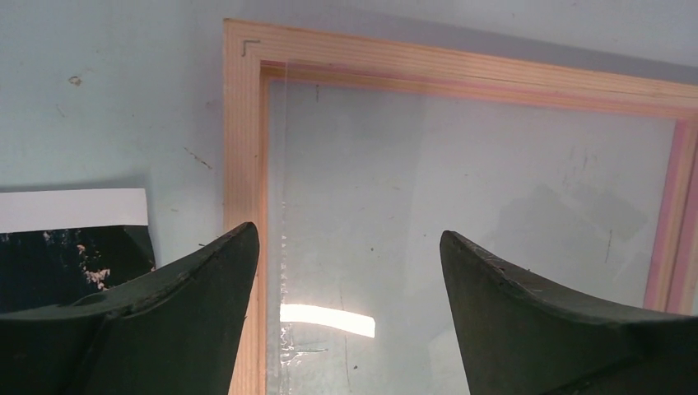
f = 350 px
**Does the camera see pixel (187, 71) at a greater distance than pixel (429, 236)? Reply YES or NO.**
NO

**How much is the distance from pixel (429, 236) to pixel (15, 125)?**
202 mm

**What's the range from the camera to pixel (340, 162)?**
186 mm

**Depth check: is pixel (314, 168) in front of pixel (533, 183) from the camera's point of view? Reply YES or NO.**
YES

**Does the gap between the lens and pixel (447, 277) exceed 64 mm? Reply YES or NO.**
YES

